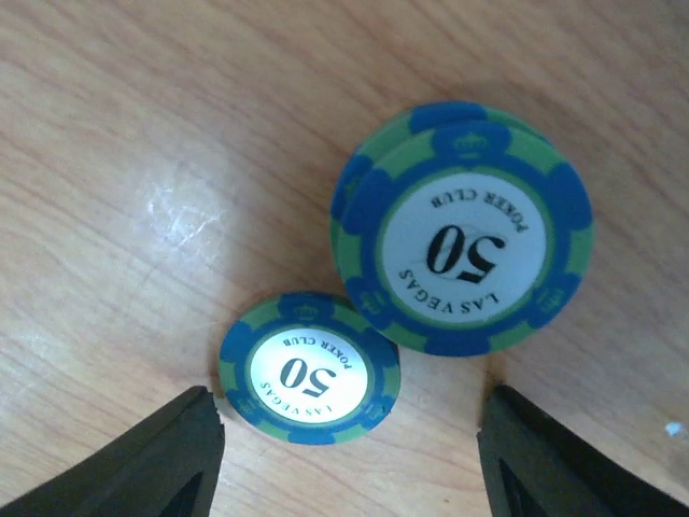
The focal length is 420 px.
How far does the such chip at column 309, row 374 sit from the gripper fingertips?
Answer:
0.013 metres
